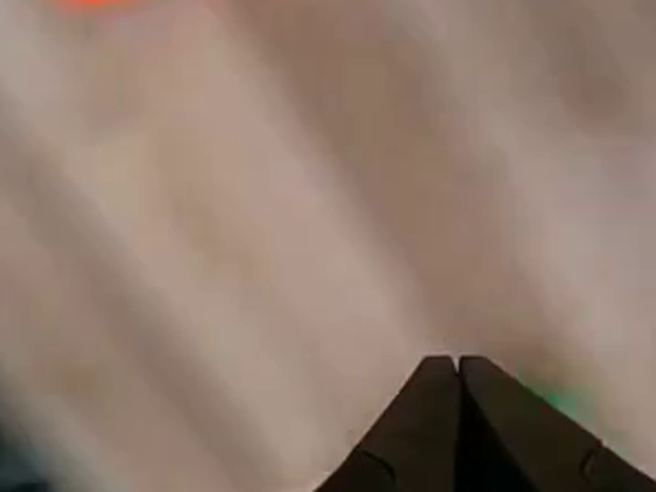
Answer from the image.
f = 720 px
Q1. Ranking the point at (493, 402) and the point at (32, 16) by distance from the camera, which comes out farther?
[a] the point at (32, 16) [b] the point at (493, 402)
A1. a

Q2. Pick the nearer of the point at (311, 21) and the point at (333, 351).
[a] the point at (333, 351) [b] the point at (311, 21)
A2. b

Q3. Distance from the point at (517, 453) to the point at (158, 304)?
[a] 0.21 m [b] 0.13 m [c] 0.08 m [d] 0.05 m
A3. a

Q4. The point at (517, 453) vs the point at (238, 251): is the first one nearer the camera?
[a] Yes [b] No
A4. a

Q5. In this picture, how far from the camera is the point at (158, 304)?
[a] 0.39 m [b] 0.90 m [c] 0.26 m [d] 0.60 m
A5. c

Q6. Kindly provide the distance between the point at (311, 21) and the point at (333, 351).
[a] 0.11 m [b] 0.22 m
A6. a

